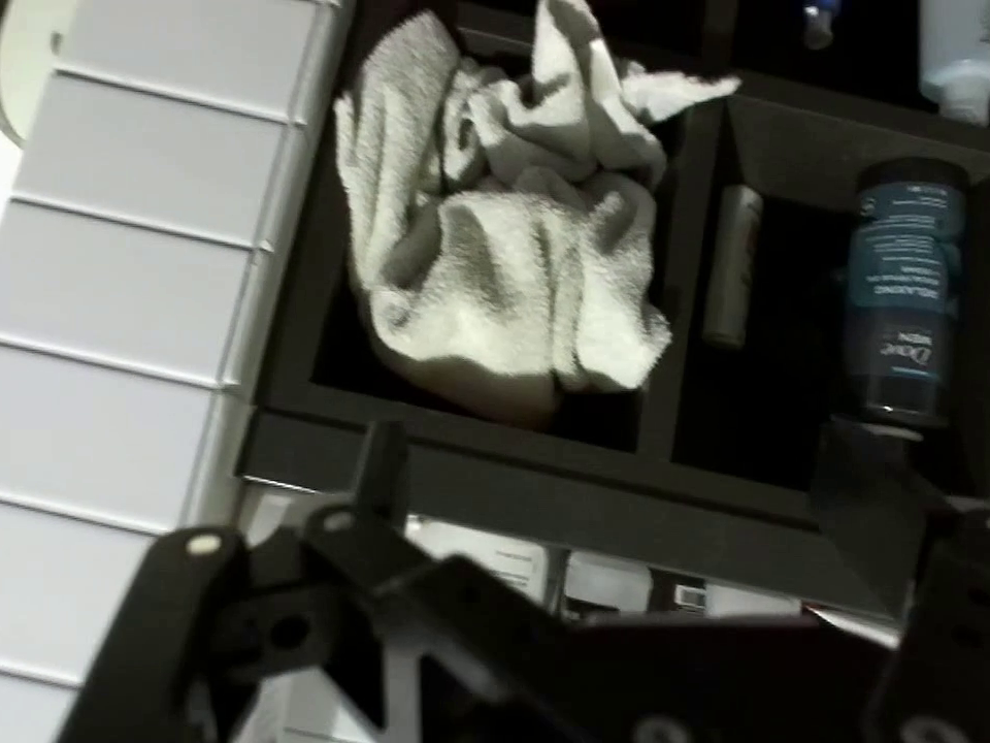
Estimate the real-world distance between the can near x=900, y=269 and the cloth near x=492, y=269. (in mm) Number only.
261
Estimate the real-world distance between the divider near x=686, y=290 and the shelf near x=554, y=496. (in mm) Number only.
145
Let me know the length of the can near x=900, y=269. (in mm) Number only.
170
